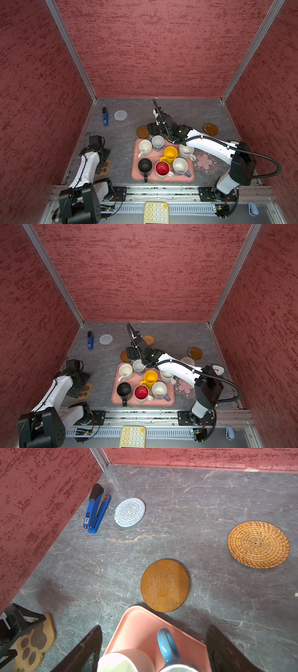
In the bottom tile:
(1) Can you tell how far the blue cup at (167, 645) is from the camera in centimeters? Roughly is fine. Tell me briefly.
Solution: Around 18 centimeters.
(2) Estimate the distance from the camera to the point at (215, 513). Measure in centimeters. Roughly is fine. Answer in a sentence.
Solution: The point at (215, 513) sits about 34 centimeters away.
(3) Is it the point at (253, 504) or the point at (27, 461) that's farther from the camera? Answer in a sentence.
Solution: The point at (27, 461) is further away.
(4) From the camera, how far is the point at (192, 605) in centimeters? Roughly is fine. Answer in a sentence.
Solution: It's about 27 centimeters away.
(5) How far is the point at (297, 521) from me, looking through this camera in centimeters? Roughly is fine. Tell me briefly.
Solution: Estimated at 27 centimeters.
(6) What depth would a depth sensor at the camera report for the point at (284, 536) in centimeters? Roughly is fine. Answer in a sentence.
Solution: The camera is 26 centimeters from the point at (284, 536).
